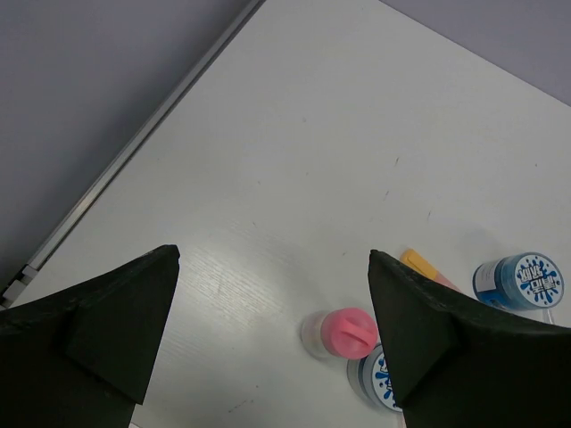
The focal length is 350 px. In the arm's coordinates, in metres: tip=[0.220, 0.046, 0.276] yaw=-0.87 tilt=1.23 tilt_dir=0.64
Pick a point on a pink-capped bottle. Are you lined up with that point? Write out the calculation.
Pink-capped bottle: pixel (345, 333)
Spot straight below the gripper: (242, 310)
Gap right in the picture ≈ 0.078 m
Gap up in the picture ≈ -0.027 m
Picture right, in the arm's axes = (cos(yaw), sin(yaw)) = (cos(-0.87), sin(-0.87)) = (0.645, -0.764)
Picture up, in the arm's axes = (-sin(yaw), cos(yaw)) = (0.764, 0.645)
Move = gap right × picture right + gap up × picture up = 0.078 × (0.645, -0.764) + (-0.027) × (0.764, 0.645) = (0.030, -0.077) m
Target = tip + move = (0.220, 0.046) + (0.030, -0.077) = (0.250, -0.031) m
Length of the move = √(0.030² + (-0.077)²) = 0.083 m
Lined up (within 0.02 m)? 0.083 ≥ 0.02, so no
